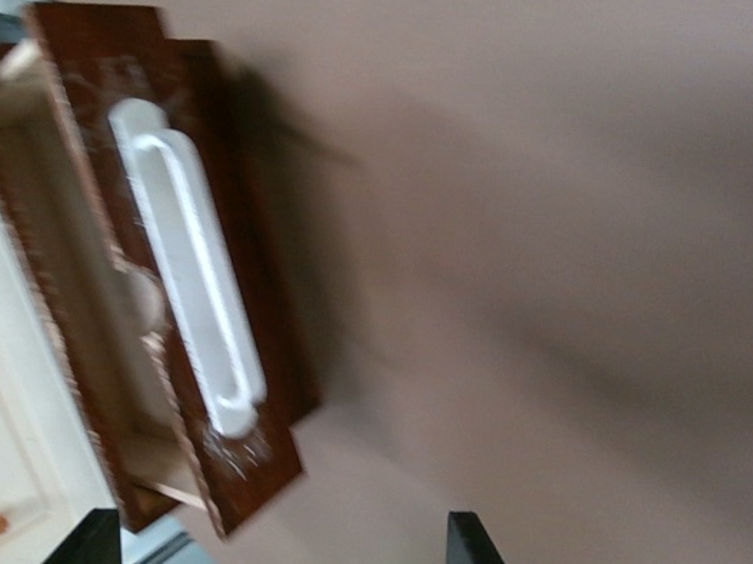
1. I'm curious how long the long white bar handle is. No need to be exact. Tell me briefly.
The physical length of the long white bar handle comes to roughly 225 millimeters.
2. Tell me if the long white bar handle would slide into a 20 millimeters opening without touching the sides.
No
